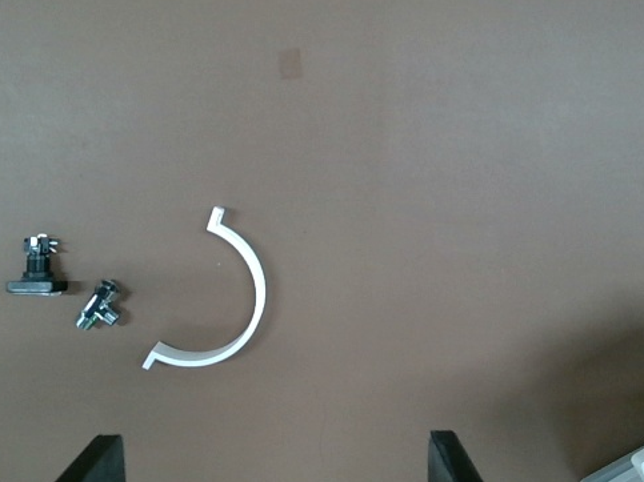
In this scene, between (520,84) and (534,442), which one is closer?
(520,84)

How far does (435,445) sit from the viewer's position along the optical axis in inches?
5.67

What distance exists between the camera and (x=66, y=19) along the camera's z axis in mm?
529

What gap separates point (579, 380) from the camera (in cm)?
57.5

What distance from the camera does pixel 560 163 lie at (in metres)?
0.55

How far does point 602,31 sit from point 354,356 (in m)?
0.42

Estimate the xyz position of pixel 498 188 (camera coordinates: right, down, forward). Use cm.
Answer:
(18.6, -5.6, 55.0)

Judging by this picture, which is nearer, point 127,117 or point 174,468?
point 127,117

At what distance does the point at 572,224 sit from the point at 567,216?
1.1 cm

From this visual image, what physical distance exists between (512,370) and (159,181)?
0.44 metres

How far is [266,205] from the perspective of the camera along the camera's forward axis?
0.55m

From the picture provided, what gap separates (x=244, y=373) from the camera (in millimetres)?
575

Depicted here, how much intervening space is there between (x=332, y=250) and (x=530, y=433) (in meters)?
0.31

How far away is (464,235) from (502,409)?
20.3 cm

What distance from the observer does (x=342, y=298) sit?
22.21 inches

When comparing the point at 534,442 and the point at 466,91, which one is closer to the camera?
the point at 466,91

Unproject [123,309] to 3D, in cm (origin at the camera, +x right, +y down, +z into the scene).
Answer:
(-22.0, 7.6, 56.6)

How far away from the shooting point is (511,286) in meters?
0.56

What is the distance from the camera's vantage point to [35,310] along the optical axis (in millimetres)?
567

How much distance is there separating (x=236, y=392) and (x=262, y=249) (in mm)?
165

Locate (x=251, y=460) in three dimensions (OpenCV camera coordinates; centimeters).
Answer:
(-8.1, 25.2, 58.7)
